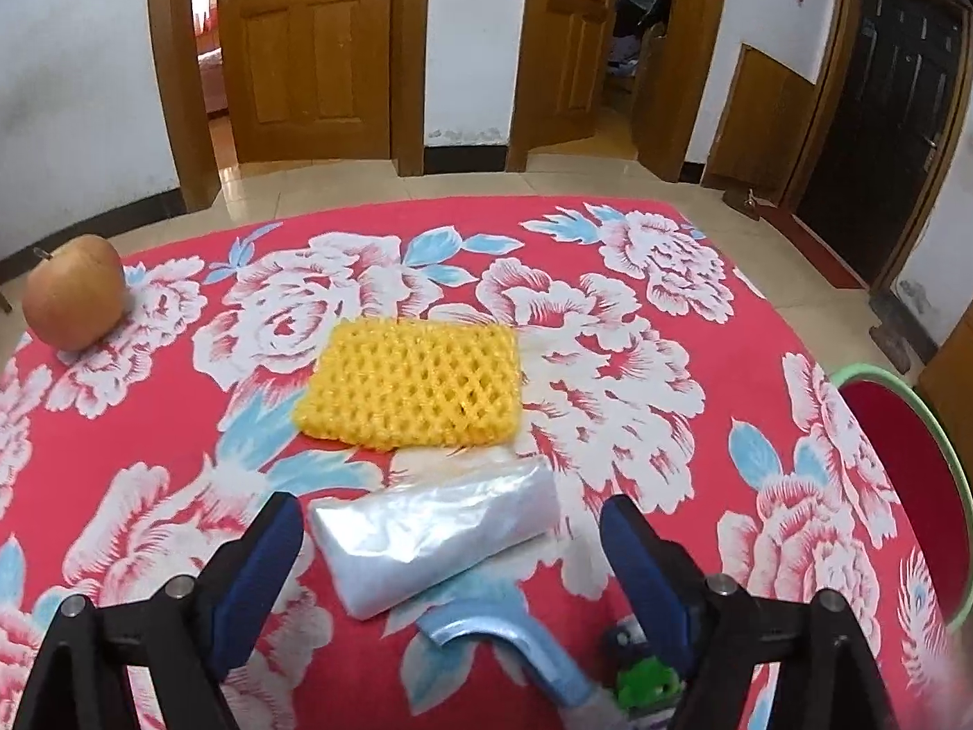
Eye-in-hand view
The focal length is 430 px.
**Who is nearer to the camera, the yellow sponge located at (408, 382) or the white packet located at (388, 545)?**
the white packet

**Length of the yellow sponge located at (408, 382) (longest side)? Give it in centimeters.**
8.1 cm

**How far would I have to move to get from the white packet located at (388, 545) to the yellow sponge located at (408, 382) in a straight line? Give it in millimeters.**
65 mm

